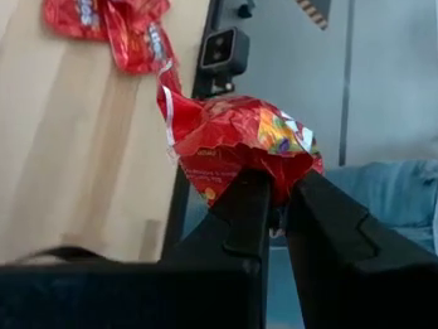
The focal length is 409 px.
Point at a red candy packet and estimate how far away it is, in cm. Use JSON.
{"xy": [236, 139], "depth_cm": 9.9}
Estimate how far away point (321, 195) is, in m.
0.08
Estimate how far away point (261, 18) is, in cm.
201.5
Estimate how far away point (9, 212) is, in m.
0.29
